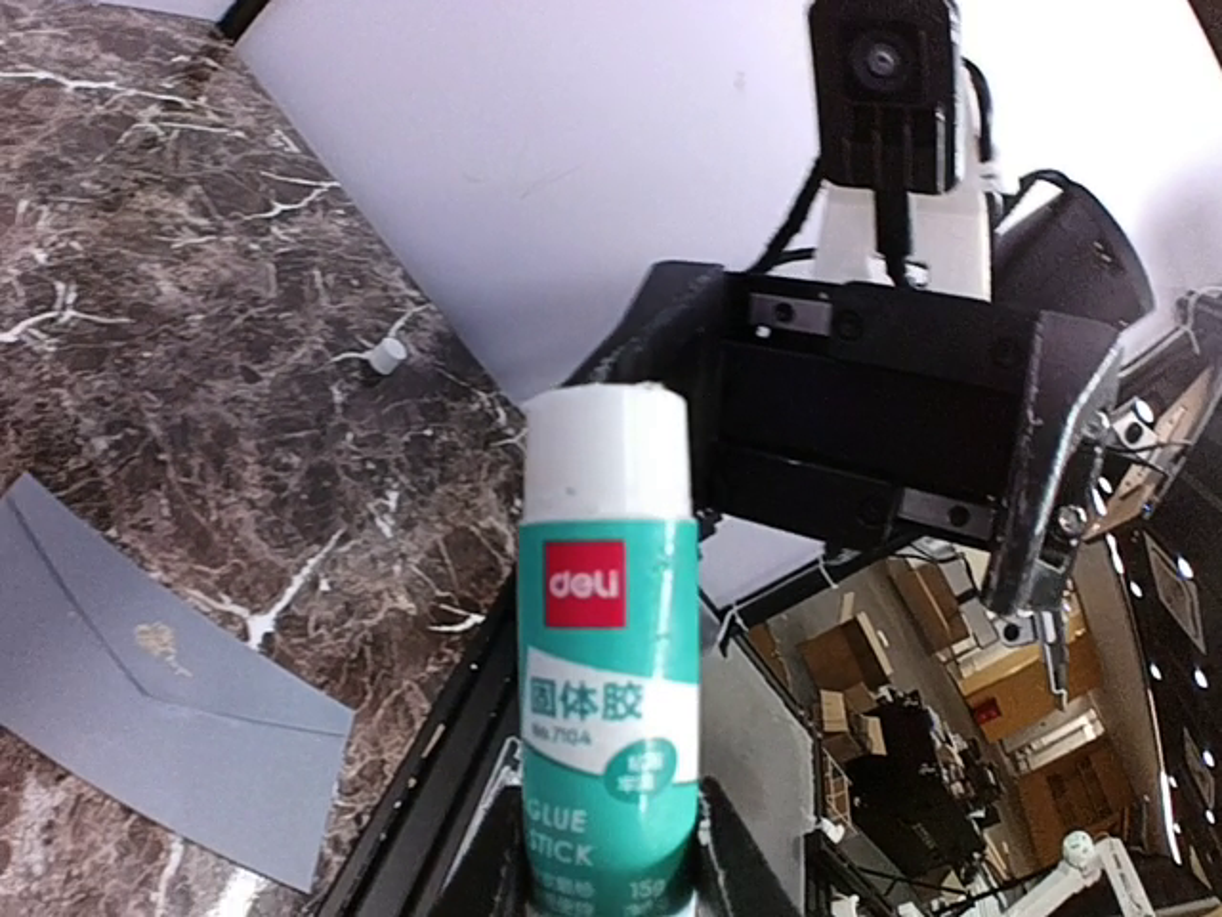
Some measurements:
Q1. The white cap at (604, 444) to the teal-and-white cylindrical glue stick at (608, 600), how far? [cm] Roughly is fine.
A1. They're about 2 centimetres apart.

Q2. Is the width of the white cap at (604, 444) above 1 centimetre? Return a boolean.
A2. true

